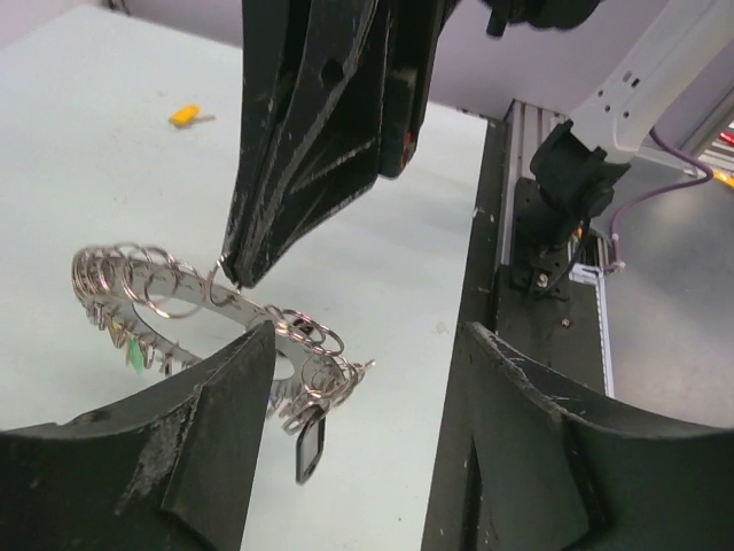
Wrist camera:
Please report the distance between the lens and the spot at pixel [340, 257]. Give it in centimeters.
50.6 cm.
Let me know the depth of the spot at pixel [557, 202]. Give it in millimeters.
491 mm.
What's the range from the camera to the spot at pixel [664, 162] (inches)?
28.5 in.
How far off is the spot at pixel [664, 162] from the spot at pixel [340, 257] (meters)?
0.581 m.
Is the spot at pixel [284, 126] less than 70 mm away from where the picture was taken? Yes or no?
No.
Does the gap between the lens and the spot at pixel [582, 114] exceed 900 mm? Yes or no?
No.
